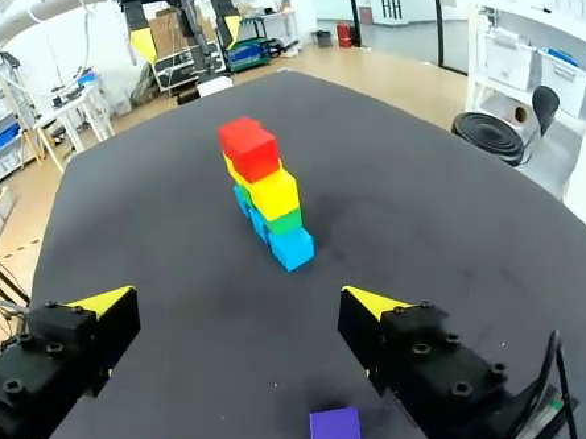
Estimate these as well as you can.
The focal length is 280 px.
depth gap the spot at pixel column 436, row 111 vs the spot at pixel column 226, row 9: 5.9ft
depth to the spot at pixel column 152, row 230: 1.0ft
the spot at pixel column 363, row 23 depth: 11.6ft
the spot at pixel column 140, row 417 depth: 0.5ft
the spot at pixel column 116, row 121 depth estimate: 10.1ft
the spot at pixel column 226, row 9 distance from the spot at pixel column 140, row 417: 1.4ft
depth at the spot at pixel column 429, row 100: 7.2ft
